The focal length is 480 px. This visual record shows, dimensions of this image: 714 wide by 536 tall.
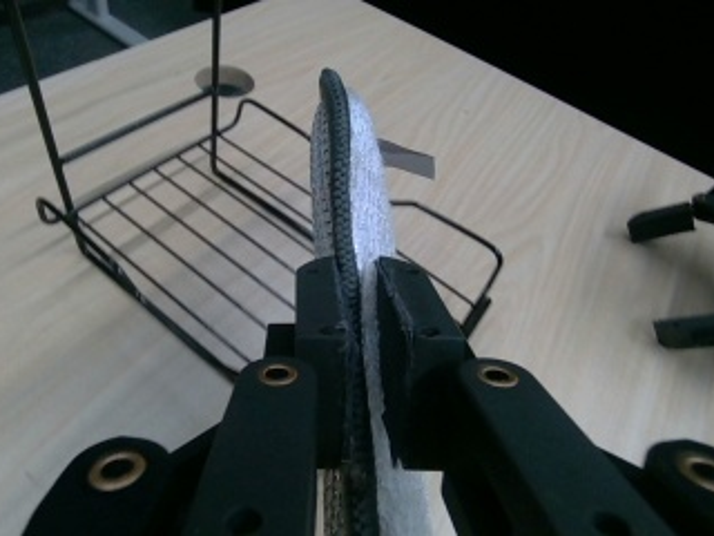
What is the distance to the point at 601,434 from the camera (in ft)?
0.905

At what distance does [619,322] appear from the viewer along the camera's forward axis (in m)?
0.335

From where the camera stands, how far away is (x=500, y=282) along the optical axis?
0.329 m

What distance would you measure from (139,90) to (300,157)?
0.141 metres

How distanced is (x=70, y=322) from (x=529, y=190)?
0.344 m

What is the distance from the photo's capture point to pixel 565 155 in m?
0.450

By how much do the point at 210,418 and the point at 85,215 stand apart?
0.150m

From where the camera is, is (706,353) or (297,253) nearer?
(297,253)

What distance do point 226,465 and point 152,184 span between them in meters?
0.290

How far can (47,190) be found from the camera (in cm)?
28.1

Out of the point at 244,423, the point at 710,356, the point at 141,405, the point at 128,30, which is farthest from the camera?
the point at 128,30

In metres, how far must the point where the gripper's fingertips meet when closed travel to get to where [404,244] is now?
0.220

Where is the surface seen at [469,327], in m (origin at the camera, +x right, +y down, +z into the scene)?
(0.061, 0.033, 0.273)

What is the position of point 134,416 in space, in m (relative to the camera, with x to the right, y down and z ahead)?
(-0.103, 0.069, 0.215)

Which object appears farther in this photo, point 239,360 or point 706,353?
point 706,353

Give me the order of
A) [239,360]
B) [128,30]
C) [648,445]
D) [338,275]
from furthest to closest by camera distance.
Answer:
[128,30] → [648,445] → [239,360] → [338,275]

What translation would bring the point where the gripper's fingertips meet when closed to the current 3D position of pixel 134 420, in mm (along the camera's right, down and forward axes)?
(-102, 64, 100)

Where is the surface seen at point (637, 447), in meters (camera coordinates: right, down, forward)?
(0.152, 0.098, 0.276)

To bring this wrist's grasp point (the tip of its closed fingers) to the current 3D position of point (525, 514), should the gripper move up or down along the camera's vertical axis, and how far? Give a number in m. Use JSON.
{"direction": "down", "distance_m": 0.020}

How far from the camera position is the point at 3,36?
1473 mm

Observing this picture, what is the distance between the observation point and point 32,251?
0.253 meters

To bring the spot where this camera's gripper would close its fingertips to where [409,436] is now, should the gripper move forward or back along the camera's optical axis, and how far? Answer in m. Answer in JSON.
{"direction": "back", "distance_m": 0.030}

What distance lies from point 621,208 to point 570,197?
0.151ft

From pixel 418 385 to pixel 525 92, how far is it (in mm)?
497

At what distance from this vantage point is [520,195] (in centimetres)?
39.7

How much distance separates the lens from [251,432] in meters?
0.059

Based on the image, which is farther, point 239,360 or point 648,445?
point 648,445
